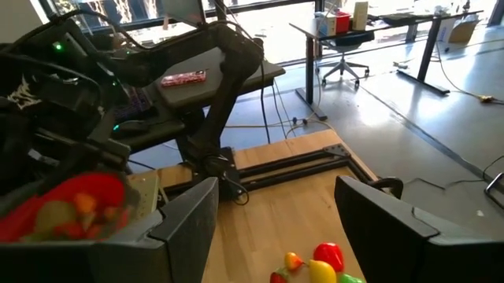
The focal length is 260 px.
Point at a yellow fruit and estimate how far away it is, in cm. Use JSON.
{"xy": [320, 268], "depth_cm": 45.1}
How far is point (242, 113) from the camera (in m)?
2.809
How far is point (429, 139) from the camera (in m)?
2.123
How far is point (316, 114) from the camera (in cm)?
261.0
